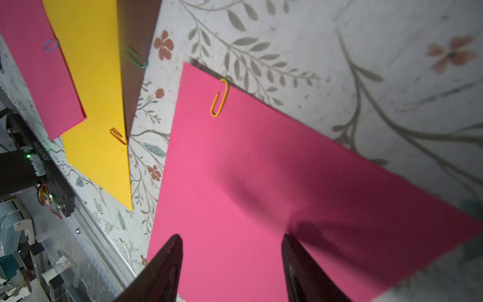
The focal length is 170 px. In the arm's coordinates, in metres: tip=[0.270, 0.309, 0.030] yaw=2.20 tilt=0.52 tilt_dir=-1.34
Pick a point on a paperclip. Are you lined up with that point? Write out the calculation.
Paperclip: at (114, 132)
Going straight down, the gripper lands at: (249, 221)
Error right in the picture ≈ -0.139 m
Error up in the picture ≈ 0.043 m
Picture right, in the arm's axes = (cos(yaw), sin(yaw)) = (cos(2.20), sin(2.20)) = (-0.589, 0.808)
Picture up, in the arm's axes = (-sin(yaw), cos(yaw)) = (-0.808, -0.589)
Move = error right · picture right + error up · picture up = -0.139 · (-0.589, 0.808) + 0.043 · (-0.808, -0.589) = (0.047, -0.138) m
Target = tip + move = (0.270, 0.309) + (0.047, -0.138) = (0.317, 0.171) m
Distance to move = √(0.047² + (-0.138)²) = 0.146 m
Lined up (within 0.02 m)? 0.146 ≥ 0.02, so no
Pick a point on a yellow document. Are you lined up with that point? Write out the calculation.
Yellow document: at (83, 21)
Going straight down, the gripper lands at: (249, 221)
Error right in the picture ≈ -0.153 m
Error up in the picture ≈ 0.131 m
Picture right, in the arm's axes = (cos(yaw), sin(yaw)) = (cos(2.20), sin(2.20)) = (-0.589, 0.808)
Picture up, in the arm's axes = (-sin(yaw), cos(yaw)) = (-0.808, -0.589)
Move = error right · picture right + error up · picture up = -0.153 · (-0.589, 0.808) + 0.131 · (-0.808, -0.589) = (-0.016, -0.201) m
Target = tip + move = (0.270, 0.309) + (-0.016, -0.201) = (0.254, 0.108) m
Distance to move = √((-0.016)² + (-0.201)²) = 0.202 m
Lined up (within 0.02 m)? 0.202 ≥ 0.02, so no
